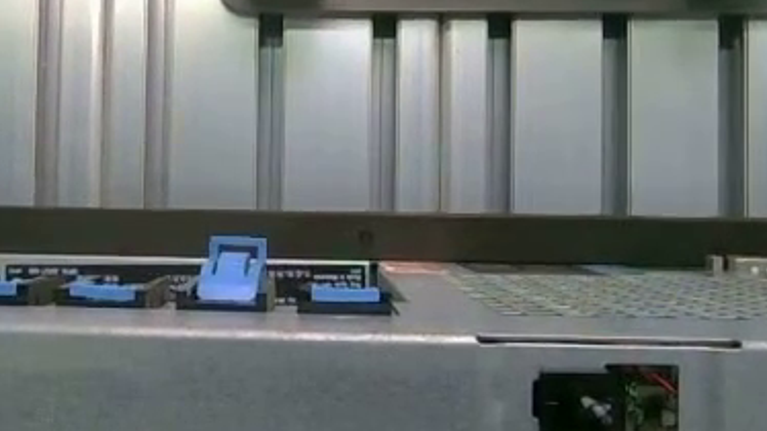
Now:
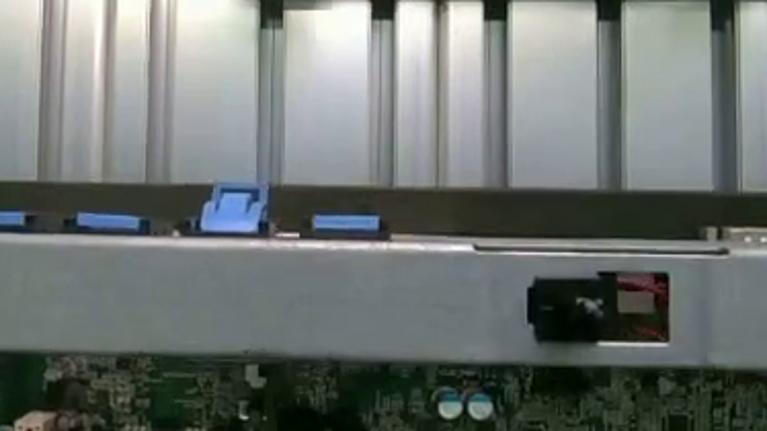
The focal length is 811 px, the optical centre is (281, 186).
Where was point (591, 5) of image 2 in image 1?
[597, 23]
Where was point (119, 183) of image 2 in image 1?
[118, 208]
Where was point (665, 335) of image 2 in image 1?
[674, 430]
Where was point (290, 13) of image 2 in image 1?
[289, 32]
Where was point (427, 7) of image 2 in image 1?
[430, 25]
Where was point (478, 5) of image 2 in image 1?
[482, 23]
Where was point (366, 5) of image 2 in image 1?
[367, 24]
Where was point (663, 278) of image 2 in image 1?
[673, 371]
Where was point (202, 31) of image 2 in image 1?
[199, 51]
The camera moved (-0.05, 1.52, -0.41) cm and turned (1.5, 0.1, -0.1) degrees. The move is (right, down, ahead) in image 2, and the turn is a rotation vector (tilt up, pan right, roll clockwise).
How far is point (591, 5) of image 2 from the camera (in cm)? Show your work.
Same point in image 1: (597, 23)
Lens distortion: small
Corrected for the turn = (597, 23) rotated by (-1.5, -0.1, 0.1) degrees = (594, 46)
Parallax in y = 46 - 5 = 41 px
Pixels from centre = 46 - 186 = -140 px
Depth = (focal length * move down - pixels from centre * move ahead) / parallax = (811 * 1.52 - (-140) * (-0.41)) / 41 = (1232.72 - 57.4) / 41 = 1175.32 / 41 = 28.7 cm
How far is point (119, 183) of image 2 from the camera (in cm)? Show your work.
Same point in image 1: (118, 208)
Lens distortion: small
Corrected for the turn = (118, 208) rotated by (-1.5, -0.1, 0.1) degrees = (116, 229)
Parallax in y = 229 - 183 = 46 px
Pixels from centre = 229 - 186 = 43 px
Depth = (focal length * move down - pixels from centre * move ahead) / parallax = (811 * 1.52 - 43 * (-0.41)) / 46 = (1232.72 - (-17.63)) / 46 = 1250.35 / 46 = 27.2 cm
